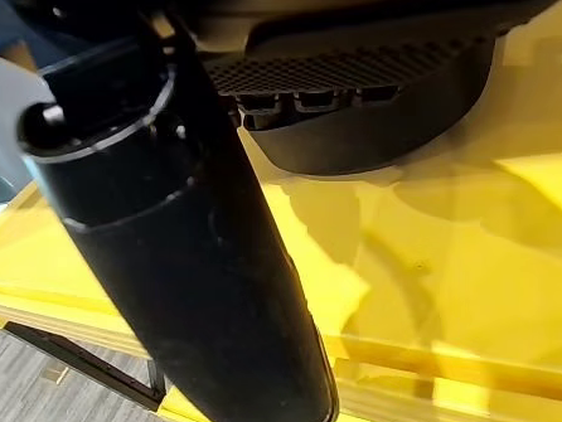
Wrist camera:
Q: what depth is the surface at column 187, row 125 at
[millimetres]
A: 51 millimetres
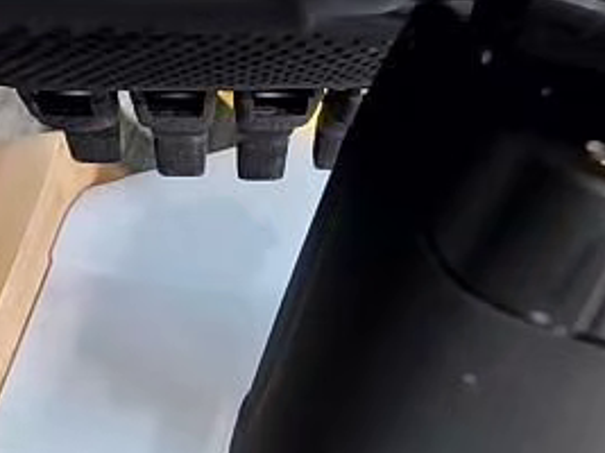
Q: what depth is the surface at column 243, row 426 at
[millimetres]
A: 65 millimetres
